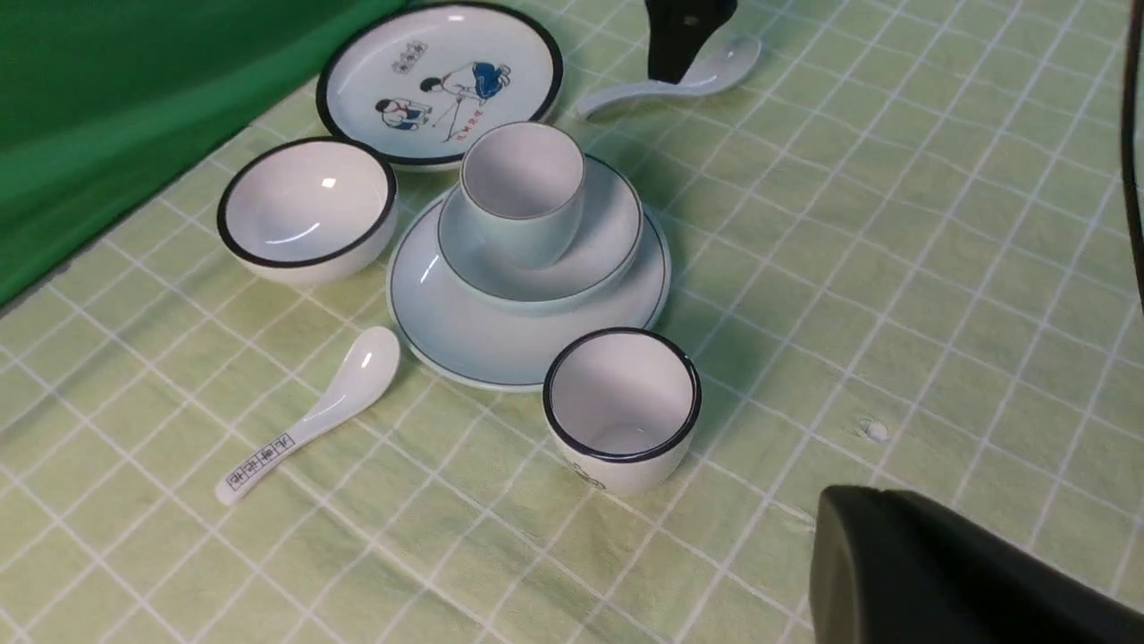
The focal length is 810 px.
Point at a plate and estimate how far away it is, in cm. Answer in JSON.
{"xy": [447, 72], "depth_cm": 65.1}
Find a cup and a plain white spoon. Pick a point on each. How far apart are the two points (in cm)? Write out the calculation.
Cup: pixel (522, 164), depth ≈ 48.3 cm
Plain white spoon: pixel (367, 369), depth ≈ 48.0 cm
Difference in the image plane ≈ 15.3 cm
Depth difference = 48.3 - 48.0 = 0.3 cm
Distance = sqrt(difference in the image plane^2 + depth difference^2) = sqrt(15.3^2 + 0.3^2) = 15.3 cm
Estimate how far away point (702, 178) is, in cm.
57.5
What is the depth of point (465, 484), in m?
0.451
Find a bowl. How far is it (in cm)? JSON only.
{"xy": [307, 220], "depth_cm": 54.6}
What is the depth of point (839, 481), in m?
0.439
